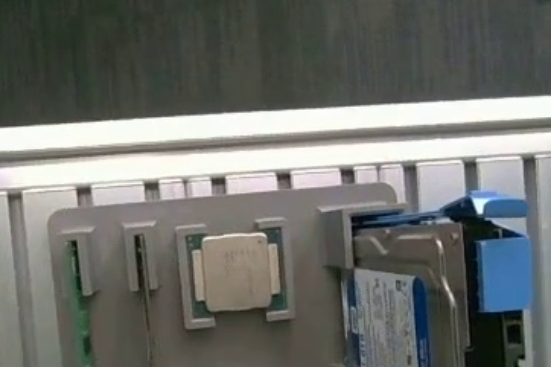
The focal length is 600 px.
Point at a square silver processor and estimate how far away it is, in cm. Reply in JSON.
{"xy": [235, 267], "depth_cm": 34.2}
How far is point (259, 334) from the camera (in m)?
0.36
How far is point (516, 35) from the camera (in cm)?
126.8
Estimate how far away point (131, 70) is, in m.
1.17
